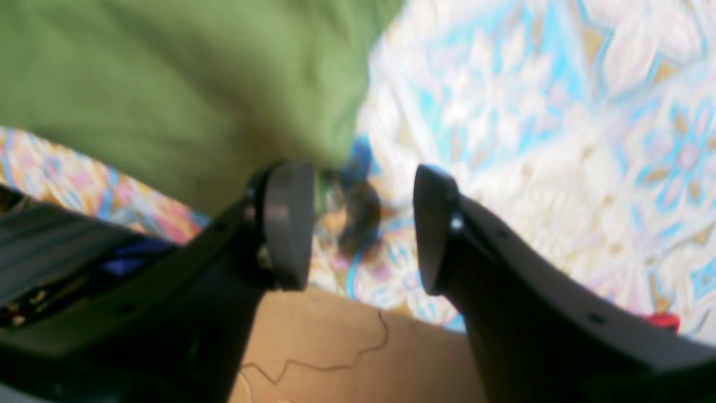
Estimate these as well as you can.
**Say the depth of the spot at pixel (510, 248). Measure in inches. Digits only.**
2.8

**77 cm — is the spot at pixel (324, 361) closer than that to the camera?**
no

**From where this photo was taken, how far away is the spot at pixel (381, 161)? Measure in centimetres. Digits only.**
18.5

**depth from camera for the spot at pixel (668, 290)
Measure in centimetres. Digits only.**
20.2

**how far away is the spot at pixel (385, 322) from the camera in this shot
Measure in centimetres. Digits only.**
108.3

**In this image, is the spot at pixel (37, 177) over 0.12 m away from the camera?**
yes

